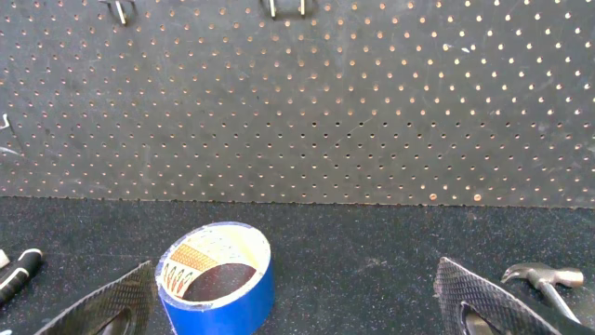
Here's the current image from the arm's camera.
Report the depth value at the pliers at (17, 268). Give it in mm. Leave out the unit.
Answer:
298
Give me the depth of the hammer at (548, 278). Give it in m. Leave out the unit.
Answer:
0.260
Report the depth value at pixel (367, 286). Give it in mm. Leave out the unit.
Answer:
276
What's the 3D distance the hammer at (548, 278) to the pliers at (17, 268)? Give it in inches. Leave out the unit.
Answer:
19.5
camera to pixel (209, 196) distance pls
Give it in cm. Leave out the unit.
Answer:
39.7
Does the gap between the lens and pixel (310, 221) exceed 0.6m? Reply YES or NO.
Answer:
NO
